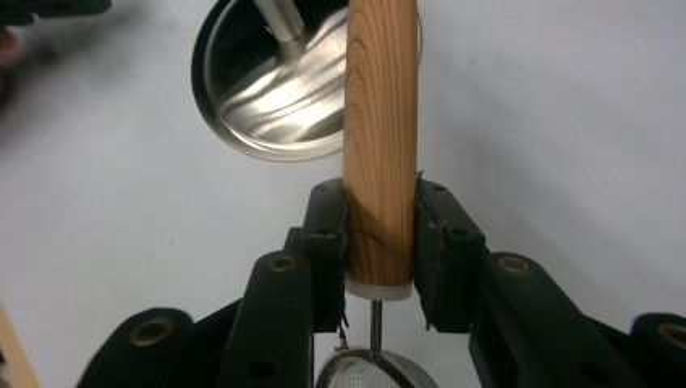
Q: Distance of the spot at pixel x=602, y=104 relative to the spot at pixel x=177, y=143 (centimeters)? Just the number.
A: 24.3
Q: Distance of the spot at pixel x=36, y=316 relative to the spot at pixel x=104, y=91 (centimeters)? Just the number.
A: 15.2
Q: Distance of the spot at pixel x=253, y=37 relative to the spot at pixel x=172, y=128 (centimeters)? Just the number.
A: 7.8
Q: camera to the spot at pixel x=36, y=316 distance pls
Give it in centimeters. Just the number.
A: 21.6
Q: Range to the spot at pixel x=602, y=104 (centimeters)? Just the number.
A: 17.8
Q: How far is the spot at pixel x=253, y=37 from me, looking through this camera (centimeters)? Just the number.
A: 22.0
